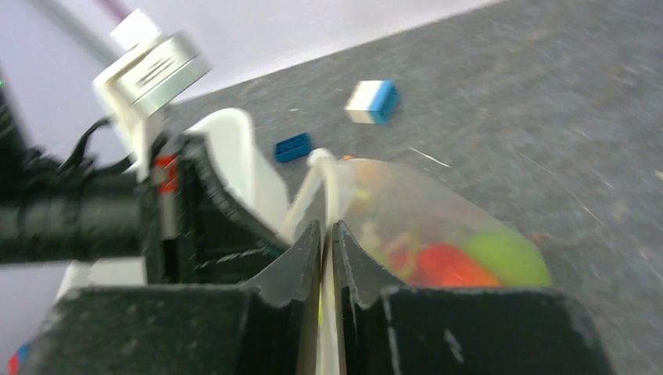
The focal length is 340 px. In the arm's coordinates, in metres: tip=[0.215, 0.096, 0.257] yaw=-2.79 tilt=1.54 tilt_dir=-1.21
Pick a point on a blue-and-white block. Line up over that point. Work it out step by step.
Blue-and-white block: pixel (371, 103)
Where the gripper would land: (442, 344)
Error right in the image ≈ -0.032 m
Error up in the image ≈ 0.341 m
Image right, in the arm's axes = (cos(yaw), sin(yaw)) = (cos(-2.79), sin(-2.79)) = (-0.939, -0.344)
Image up, in the arm's axes = (-sin(yaw), cos(yaw)) = (0.344, -0.939)
Move = error right * image right + error up * image up = -0.032 * (-0.939, -0.344) + 0.341 * (0.344, -0.939) = (0.147, -0.309) m
Target = tip + move = (0.215, 0.096) + (0.147, -0.309) = (0.362, -0.213) m
Distance to move = sqrt(0.147^2 + (-0.309)^2) = 0.342 m
Lined up before moving (within 0.02 m)? 0.342 >= 0.02, so no
